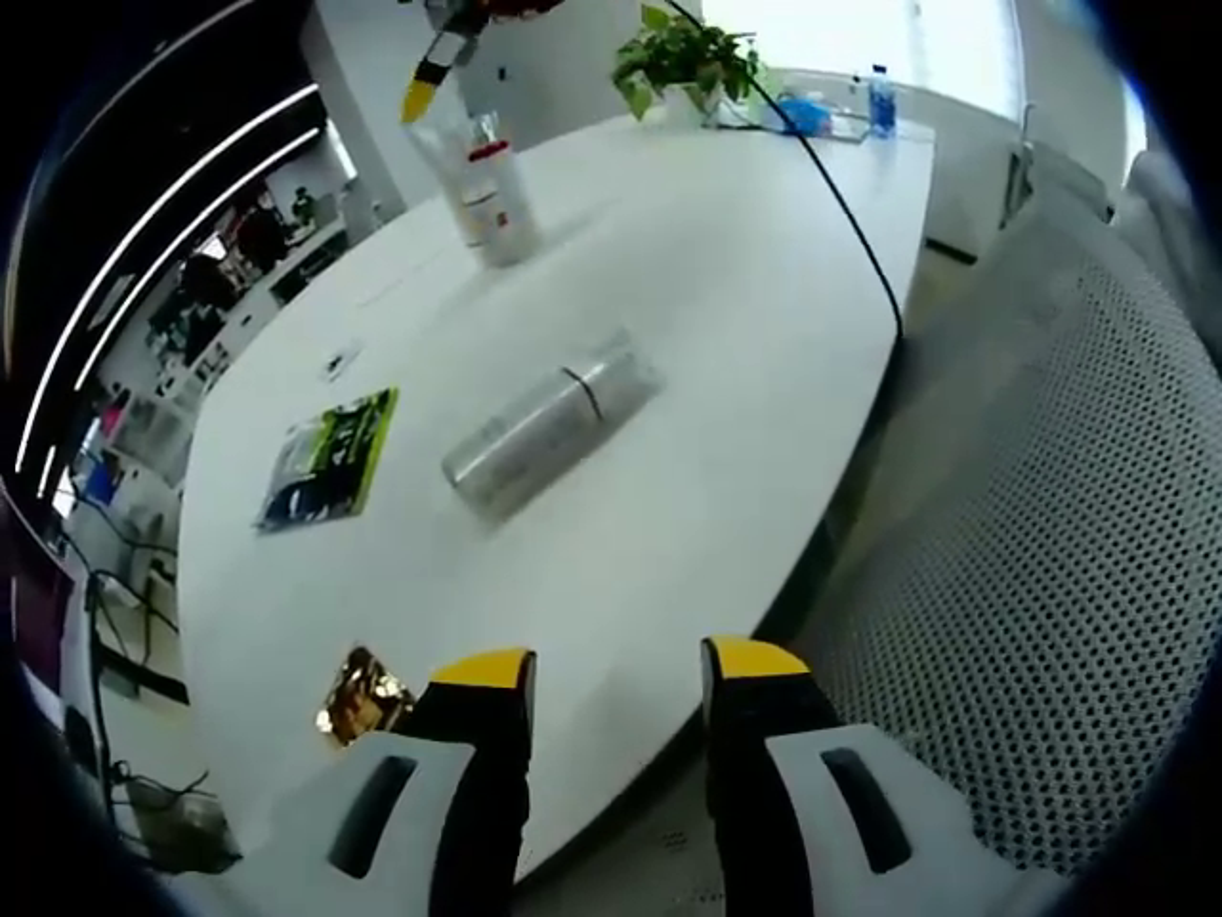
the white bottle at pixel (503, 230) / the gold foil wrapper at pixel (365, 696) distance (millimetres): 396
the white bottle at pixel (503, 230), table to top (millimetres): 115
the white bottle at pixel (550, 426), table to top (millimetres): 30
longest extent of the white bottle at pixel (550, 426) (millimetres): 118
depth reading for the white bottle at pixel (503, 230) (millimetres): 342
